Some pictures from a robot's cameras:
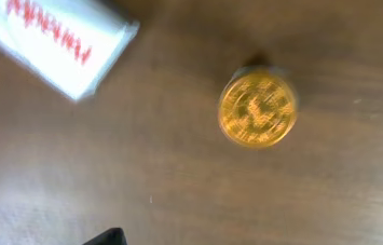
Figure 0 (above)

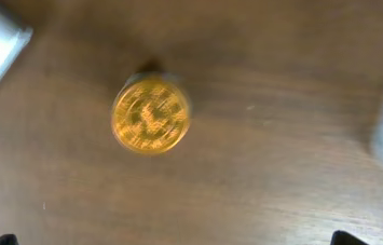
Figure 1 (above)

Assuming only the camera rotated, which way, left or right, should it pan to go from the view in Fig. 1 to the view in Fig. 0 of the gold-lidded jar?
Left.
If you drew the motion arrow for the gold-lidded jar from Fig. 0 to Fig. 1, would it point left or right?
Left.
